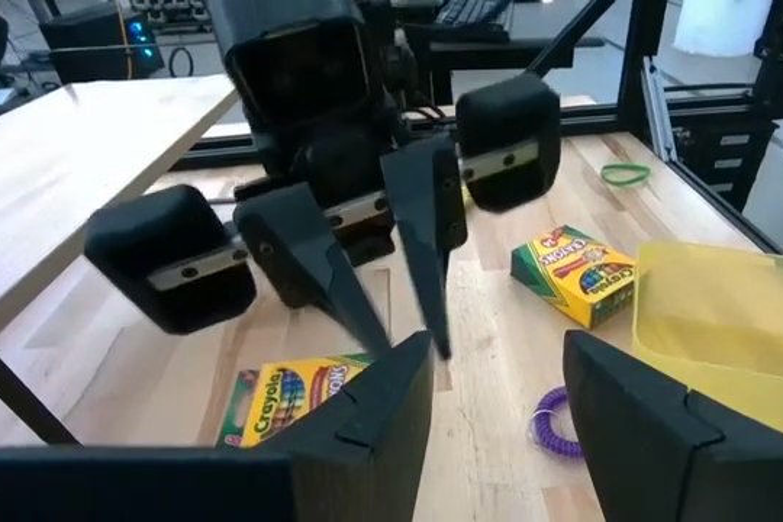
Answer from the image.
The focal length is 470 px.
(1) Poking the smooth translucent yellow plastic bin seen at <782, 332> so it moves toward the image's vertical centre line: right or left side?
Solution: right
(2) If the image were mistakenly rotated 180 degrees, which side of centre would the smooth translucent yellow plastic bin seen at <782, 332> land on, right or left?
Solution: left
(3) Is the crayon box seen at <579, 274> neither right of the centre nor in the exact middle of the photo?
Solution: no
